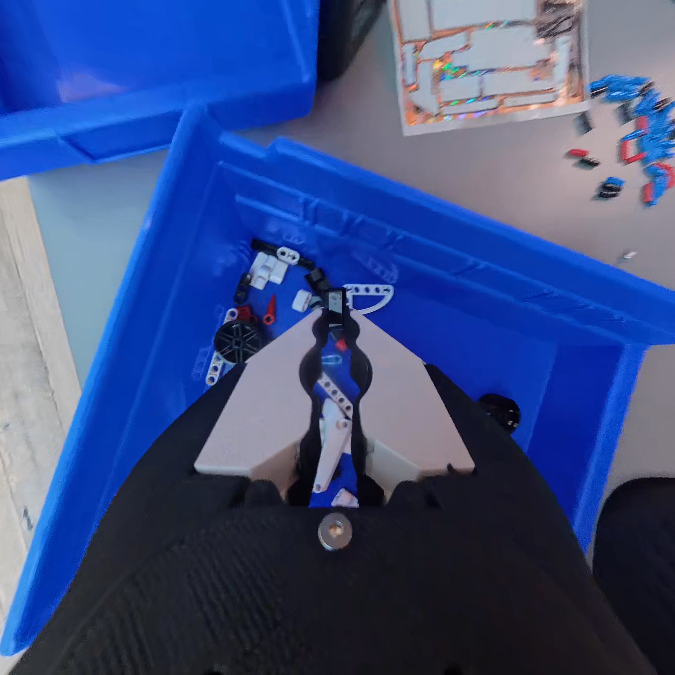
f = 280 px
<question>Is the spot at pixel 199,160 more in the foreground than the spot at pixel 327,119? Return a boolean.</question>
<answer>true</answer>
<question>From the camera's point of view, how much farther is the spot at pixel 5,197 than the spot at pixel 563,646 in cm? Roughly is fine.</question>
<answer>approximately 75 cm</answer>
<question>Give me the depth of the spot at pixel 393,406. [cm] Roughly is fine.</question>
<answer>approximately 8 cm</answer>
